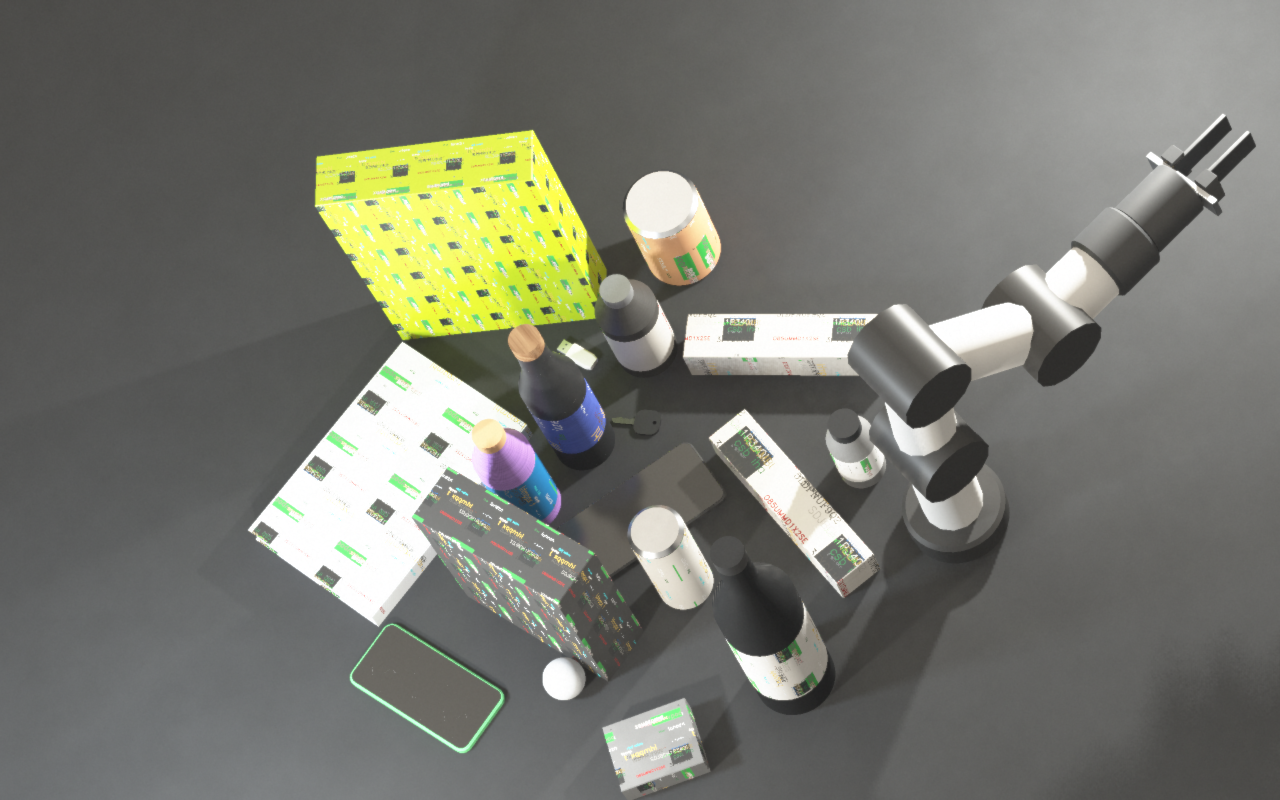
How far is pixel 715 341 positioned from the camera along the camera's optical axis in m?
3.735

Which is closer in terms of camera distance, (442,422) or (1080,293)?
(1080,293)

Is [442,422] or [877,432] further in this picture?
[442,422]

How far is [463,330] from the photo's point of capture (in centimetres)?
384.4

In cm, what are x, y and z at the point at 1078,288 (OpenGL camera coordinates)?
(38.2, 9.7, -341.0)

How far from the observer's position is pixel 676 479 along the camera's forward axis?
12.205ft

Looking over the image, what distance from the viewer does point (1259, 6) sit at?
379.8 cm

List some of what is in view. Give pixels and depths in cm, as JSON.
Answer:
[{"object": "phone", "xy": [427, 688], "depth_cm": 368.8}, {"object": "USB stick", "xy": [578, 355], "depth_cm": 380.1}]

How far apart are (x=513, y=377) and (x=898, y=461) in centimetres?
49.4

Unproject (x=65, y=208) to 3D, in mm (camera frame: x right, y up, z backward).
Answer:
(-590, 197, -4020)

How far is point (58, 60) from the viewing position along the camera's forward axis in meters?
4.100

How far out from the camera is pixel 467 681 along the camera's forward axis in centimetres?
368.2

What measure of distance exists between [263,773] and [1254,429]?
0.983 metres

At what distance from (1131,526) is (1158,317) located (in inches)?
8.41

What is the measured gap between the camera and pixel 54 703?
3.782 m

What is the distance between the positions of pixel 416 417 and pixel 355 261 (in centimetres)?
17.9

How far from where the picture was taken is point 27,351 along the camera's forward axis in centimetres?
395.8
